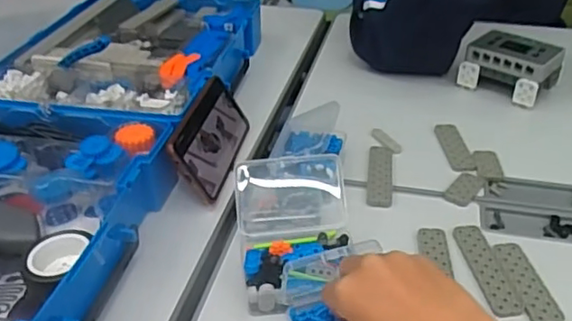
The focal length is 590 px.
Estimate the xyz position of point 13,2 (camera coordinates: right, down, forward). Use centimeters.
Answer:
(-49.2, -28.7, 106.7)

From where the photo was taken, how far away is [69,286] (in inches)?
16.46

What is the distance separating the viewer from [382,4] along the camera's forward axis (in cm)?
76.6

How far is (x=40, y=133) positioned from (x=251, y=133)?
0.743 ft

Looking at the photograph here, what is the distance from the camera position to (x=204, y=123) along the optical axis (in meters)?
0.607

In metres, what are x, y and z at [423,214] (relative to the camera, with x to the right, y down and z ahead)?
(0.131, 0.051, 0.561)

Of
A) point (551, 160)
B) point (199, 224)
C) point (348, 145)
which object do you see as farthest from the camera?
point (551, 160)

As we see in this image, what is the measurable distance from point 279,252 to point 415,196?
169 mm

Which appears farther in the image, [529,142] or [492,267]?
[529,142]

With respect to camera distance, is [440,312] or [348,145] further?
[348,145]

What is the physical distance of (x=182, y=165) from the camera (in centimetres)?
54.7

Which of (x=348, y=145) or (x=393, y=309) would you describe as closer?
(x=393, y=309)

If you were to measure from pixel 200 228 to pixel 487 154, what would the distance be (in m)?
0.316

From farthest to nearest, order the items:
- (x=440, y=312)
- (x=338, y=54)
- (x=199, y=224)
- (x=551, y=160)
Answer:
(x=338, y=54) → (x=551, y=160) → (x=199, y=224) → (x=440, y=312)

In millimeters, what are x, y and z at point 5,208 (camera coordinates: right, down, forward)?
(-247, 42, 519)

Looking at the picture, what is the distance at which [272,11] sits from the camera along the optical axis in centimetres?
99.6

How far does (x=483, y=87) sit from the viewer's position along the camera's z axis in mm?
763

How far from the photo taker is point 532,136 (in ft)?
2.458

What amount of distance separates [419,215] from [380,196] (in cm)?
4.2

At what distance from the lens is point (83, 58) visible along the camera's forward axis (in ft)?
2.283

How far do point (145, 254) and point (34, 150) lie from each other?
14.9 cm

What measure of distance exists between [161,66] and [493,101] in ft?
1.375

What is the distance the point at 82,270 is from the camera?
432mm
